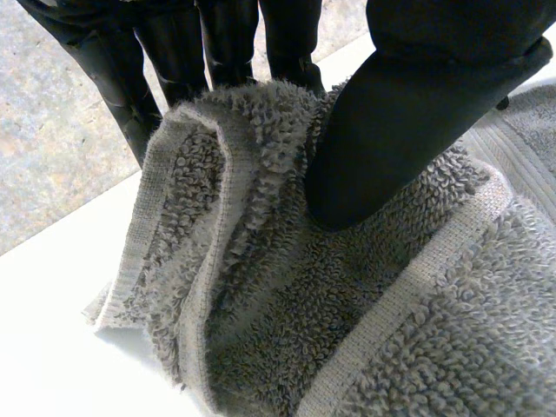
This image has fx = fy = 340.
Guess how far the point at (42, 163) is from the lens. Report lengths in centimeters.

60.1

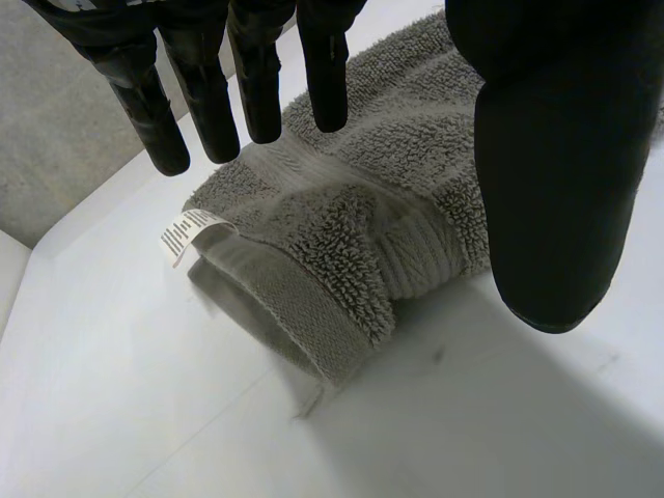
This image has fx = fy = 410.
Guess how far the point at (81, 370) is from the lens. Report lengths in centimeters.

29.2

